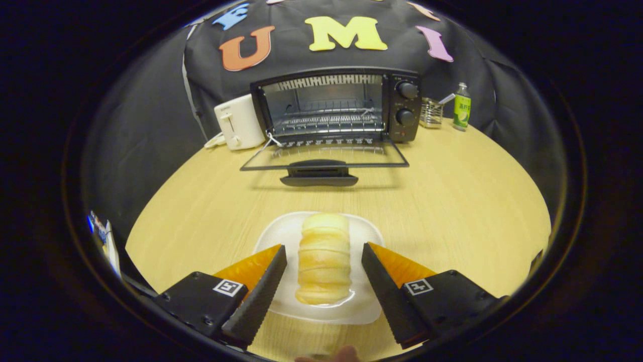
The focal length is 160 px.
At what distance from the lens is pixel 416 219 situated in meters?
0.184

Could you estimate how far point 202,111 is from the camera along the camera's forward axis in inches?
24.69

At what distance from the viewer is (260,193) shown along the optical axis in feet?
0.818

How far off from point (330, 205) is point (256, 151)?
0.260 meters

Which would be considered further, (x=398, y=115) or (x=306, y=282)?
(x=398, y=115)

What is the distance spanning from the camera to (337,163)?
0.207 meters

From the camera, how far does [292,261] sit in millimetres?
158

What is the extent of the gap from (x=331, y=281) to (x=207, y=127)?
1036 millimetres

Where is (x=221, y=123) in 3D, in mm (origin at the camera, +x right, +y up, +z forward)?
(-256, 180, 317)

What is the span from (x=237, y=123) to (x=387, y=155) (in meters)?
0.339

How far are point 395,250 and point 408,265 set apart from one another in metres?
0.066

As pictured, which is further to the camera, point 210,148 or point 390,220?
point 210,148

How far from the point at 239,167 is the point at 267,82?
209 millimetres

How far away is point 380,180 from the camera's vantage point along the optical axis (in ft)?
0.801

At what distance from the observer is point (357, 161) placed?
0.939 ft

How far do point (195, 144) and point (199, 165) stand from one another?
521mm

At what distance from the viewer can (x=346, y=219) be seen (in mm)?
183

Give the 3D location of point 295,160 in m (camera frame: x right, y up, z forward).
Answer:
(-0.059, 0.061, 0.308)

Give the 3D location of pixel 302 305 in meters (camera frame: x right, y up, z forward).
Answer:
(-0.022, -0.127, 0.115)

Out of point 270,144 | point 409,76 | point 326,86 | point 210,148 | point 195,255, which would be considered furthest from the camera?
point 210,148

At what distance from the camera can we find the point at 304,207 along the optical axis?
8.72 inches

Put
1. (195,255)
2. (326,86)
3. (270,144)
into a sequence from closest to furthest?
1. (195,255)
2. (270,144)
3. (326,86)

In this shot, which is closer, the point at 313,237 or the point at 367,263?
the point at 367,263
